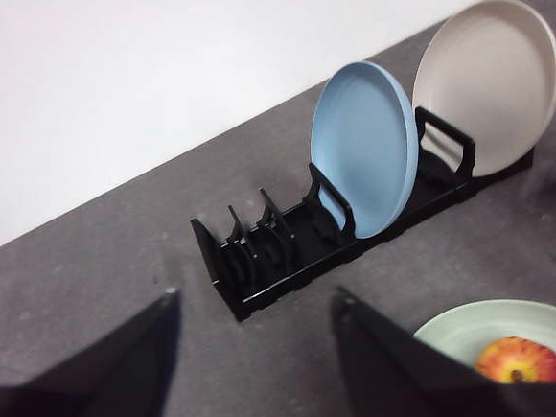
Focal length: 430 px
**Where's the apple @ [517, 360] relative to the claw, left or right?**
To bring the tool in line with the apple @ [517, 360], nudge it right.

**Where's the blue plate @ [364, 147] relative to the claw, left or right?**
To bring the tool in line with the blue plate @ [364, 147], nudge it right.

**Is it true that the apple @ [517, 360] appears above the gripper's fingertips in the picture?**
No.

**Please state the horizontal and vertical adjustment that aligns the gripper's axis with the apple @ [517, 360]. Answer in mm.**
The sideways and vertical offset from the gripper's axis to the apple @ [517, 360] is 194 mm right and 144 mm down.

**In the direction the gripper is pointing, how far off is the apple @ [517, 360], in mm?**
The axial distance from the jaws to the apple @ [517, 360] is 152 mm.

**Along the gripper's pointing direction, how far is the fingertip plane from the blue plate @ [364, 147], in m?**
The forward offset of the blue plate @ [364, 147] from the gripper's fingertips along the gripper's axis is 0.406 m.

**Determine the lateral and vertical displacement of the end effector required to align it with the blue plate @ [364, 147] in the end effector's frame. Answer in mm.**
The in-plane displacement from the gripper axis to the blue plate @ [364, 147] amounts to 131 mm right and 36 mm down.

